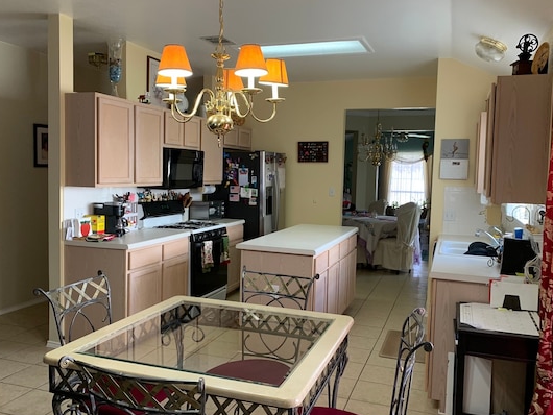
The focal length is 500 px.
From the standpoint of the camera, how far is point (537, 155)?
8.77ft

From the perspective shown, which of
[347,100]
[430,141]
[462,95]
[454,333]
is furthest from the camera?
[430,141]

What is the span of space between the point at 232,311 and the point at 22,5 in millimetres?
2692

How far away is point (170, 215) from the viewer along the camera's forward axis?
527 centimetres

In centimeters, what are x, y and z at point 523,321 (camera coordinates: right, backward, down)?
(121, -245, 56)

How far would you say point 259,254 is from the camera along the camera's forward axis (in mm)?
3798

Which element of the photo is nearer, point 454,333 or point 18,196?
point 454,333

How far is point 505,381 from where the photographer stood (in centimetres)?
286

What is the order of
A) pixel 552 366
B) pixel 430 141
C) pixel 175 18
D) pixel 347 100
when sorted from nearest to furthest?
pixel 552 366, pixel 175 18, pixel 347 100, pixel 430 141

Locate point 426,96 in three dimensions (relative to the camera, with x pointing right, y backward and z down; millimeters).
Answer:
(1700, -5685, -1262)

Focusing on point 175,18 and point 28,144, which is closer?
point 175,18

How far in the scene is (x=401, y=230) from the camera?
6.99 m

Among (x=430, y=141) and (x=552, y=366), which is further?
(x=430, y=141)

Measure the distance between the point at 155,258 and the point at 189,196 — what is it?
63.3 inches

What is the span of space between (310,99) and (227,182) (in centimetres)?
146

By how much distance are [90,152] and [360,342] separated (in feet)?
8.74

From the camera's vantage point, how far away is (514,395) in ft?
9.37

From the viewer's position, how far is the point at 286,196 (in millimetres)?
6362

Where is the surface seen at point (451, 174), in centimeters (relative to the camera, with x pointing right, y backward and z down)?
(168, -482, -32)

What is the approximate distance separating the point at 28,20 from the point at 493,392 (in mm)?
4180

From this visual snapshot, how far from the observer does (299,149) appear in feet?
20.6

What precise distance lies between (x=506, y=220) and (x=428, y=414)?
2098 mm

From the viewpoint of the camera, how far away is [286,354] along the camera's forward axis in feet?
6.71
